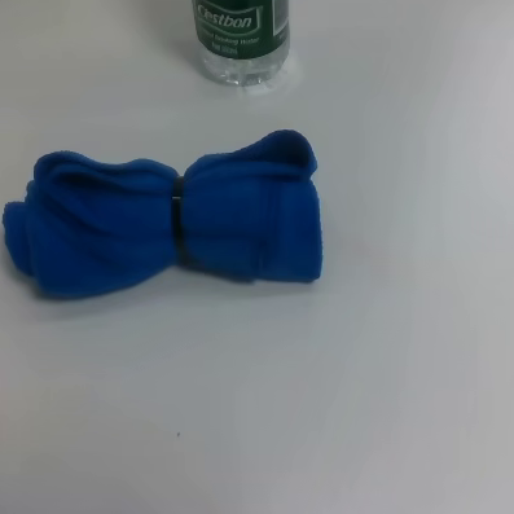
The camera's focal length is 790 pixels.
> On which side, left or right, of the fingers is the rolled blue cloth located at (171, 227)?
Left, I think.
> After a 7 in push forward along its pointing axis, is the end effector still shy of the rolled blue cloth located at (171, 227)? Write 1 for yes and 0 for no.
1
